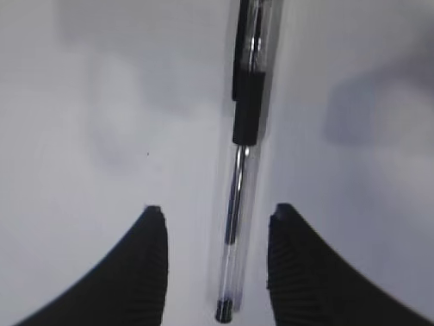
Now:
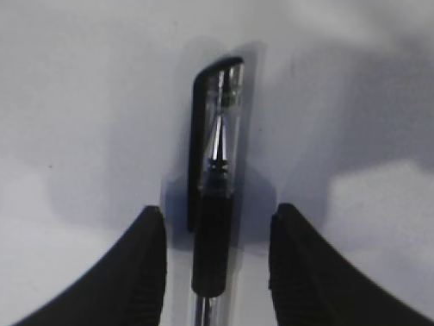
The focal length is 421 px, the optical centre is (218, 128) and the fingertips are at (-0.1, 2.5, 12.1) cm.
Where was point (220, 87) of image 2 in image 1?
out of view
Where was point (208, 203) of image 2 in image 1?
[247, 74]
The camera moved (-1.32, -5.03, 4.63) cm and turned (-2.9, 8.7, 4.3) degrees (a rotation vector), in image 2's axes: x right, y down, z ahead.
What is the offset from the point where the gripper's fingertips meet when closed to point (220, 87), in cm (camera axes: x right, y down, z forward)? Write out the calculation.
In image 1: out of view, so can't triangulate
Depth by eye ~ 10.7 cm
Right of the camera = (x - centre x) * depth / focal length = (220 - 218) * 10.7 / 421 = 0.1 cm
Down from the camera = (y - centre y) * depth / focal length = (87 - 128) * 10.7 / 421 = -1.0 cm
Offset = (right, down, depth) - fingertips = (0.1, -1.0, 10.7) - (-0.1, 2.5, 12.1) = (0.2, -3.5, -1.4) cm
If I closed now, would that point be between the fingertips? no
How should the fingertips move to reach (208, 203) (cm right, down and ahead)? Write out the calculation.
In image 1: (247, 74)
Lens distortion: small
Without the rotation = (247, 74) rotated by (2.9, -8.7, -4.3) degrees = (178, 52)
Disparity in y = 52 - 203 = -151 px
Pixels from centre = 52 - 128 = -76 px
Depth = (focal length * move down - pixels from centre * move ahead) / disparity = (421 * (-5.03) - (-76) * 4.63) / (-151) = (-2117.63 - (-351.88)) / (-151) = -1765.75 / (-151) = 11.7 cm
Right of the camera = (x - centre x) * depth / focal length = (208 - 218) * 11.7 / 421 = -0.3 cm
Down from the camera = (y - centre y) * depth / focal length = (203 - 128) * 11.7 / 421 = 2.1 cm
Offset = (right, down, depth) - fingertips = (-0.3, 2.1, 11.7) - (-0.1, 2.5, 12.1) = (-0.2, -0.4, -0.4) cm
If I closed now, would that point be between the fingertips? yes
